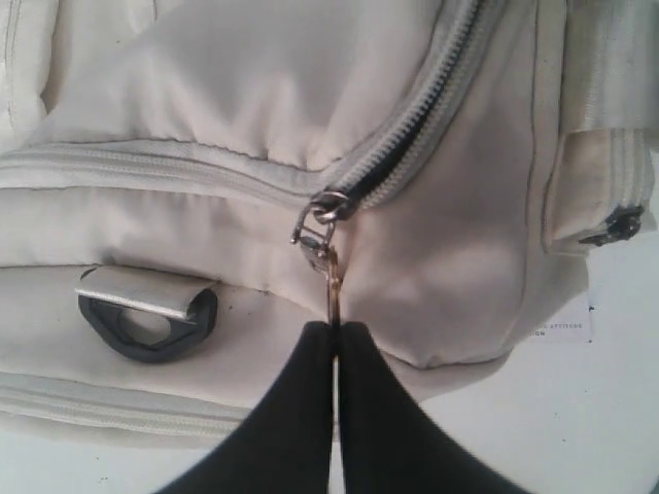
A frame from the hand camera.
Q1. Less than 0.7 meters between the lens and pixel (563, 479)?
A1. yep

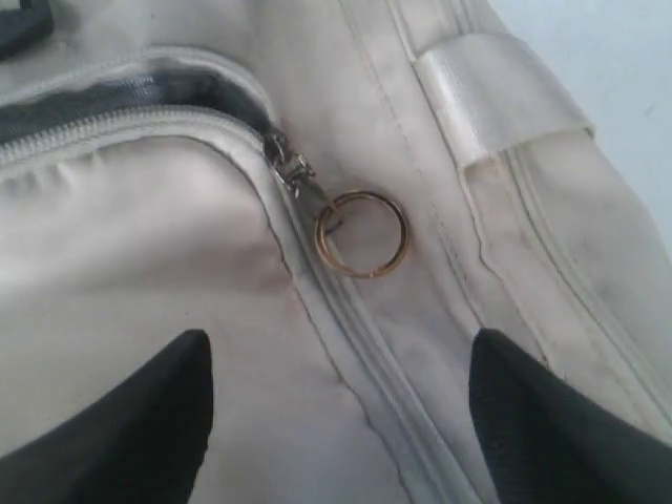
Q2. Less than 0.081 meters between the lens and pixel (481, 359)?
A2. nope

